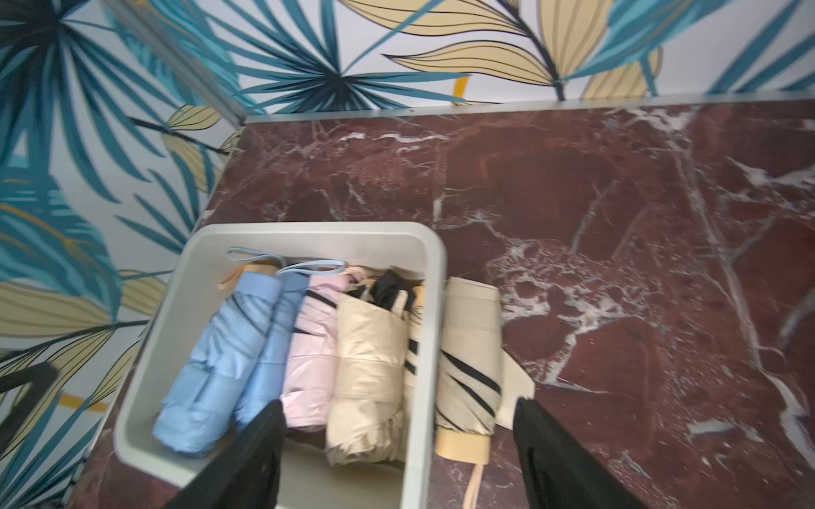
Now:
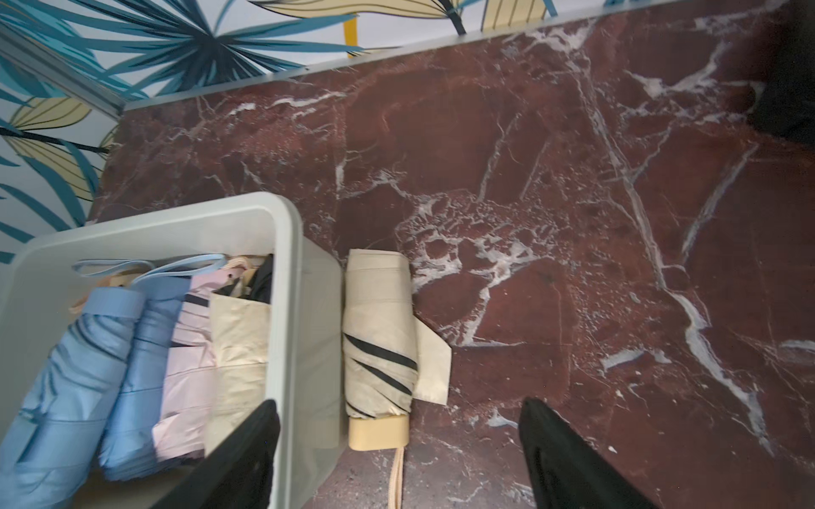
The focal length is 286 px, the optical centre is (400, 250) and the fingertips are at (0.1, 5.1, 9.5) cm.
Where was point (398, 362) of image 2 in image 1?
[488, 386]
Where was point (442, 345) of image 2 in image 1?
[526, 378]
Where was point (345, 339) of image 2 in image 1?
[442, 355]
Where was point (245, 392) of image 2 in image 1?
[370, 383]
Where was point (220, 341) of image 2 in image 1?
[351, 336]
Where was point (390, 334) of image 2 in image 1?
[484, 359]
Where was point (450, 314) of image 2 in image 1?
[535, 352]
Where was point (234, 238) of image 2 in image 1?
[353, 250]
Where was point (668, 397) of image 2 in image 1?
[758, 475]
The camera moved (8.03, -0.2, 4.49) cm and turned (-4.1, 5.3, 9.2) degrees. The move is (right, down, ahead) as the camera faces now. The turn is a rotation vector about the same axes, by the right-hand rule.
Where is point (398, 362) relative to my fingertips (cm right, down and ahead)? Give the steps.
In image 1: (488, 386)
Lens distortion: small
With the camera's turn undone = (488, 386) rotated by (4.1, -5.3, -9.2) degrees = (476, 346)
Disparity in x = 476 - 398 = 78 px
Pixels from centre = 476 - 400 = 76 px
Depth = (focal length · move right - pixels from centre · move ahead) / disparity = (286 · 8.03 - 76 · 4.49) / 78 = (2296.58 - 341.24) / 78 = 1955.34 / 78 = 25.1 cm
Right of the camera ≈ -0.2 cm
Down from the camera ≈ 9.1 cm
From the fingertips = (right, down, depth) - fingertips = (-0.2, 9.1, 25.1) - (0.1, 5.1, 9.5) = (-0.3, 4.0, 15.6) cm
Between the fingers? no
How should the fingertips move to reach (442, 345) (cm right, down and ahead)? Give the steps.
In image 1: (526, 378)
Lens distortion: small
With the camera's turn undone = (526, 378) rotated by (4.1, -5.3, -9.2) degrees = (509, 332)
Disparity in x = 509 - 442 = 67 px
Pixels from centre = 509 - 400 = 109 px
Depth = (focal length · move right - pixels from centre · move ahead) / disparity = (286 · 8.03 - 109 · 4.49) / 67 = (2296.58 - 489.41) / 67 = 1807.17 / 67 = 27.0 cm
Right of the camera ≈ 4.0 cm
Down from the camera ≈ 8.3 cm
From the fingertips = (right, down, depth) - fingertips = (4.0, 8.3, 27.0) - (0.1, 5.1, 9.5) = (3.9, 3.2, 17.5) cm
Between the fingers? no
